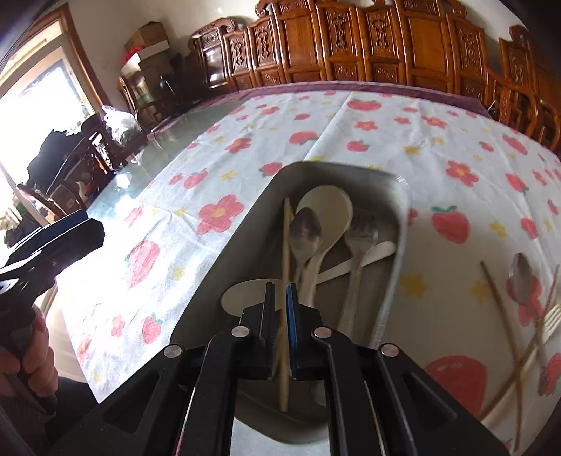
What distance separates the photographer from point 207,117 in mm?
608

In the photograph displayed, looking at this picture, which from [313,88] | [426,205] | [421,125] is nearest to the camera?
[426,205]

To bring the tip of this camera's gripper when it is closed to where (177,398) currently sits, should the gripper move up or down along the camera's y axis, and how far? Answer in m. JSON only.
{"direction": "down", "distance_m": 0.017}

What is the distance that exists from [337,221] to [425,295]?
0.102 meters

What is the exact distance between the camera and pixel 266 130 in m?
0.396

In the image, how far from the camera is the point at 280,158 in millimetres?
316

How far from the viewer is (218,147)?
1.339ft

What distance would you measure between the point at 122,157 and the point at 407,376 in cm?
178.5

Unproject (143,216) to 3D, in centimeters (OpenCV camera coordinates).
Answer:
(-24.2, -3.7, 33.2)

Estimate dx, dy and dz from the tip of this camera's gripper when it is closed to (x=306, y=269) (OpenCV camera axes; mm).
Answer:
(21, -10, 44)

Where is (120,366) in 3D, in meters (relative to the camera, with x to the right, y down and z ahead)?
(-0.187, 0.153, 0.167)

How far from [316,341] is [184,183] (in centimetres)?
35.9

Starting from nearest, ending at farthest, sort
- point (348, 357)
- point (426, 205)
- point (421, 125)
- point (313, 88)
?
point (348, 357) < point (426, 205) < point (421, 125) < point (313, 88)

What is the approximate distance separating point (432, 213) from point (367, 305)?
12.8cm

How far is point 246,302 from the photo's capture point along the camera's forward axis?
164 mm

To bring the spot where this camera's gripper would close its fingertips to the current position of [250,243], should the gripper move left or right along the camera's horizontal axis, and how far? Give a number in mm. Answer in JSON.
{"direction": "left", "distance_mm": 25}

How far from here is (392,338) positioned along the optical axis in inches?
5.30

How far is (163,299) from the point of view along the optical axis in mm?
212

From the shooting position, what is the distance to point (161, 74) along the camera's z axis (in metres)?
1.206

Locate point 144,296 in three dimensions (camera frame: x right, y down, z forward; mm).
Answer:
(-165, 73, 221)

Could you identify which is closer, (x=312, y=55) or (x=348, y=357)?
(x=348, y=357)

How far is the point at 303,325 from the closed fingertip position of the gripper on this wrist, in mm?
43

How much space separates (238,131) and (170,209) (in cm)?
24.0

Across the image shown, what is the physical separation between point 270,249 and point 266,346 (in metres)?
0.139

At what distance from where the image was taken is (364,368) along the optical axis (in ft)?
0.215

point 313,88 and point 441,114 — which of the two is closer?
point 441,114

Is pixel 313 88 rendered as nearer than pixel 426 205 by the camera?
No
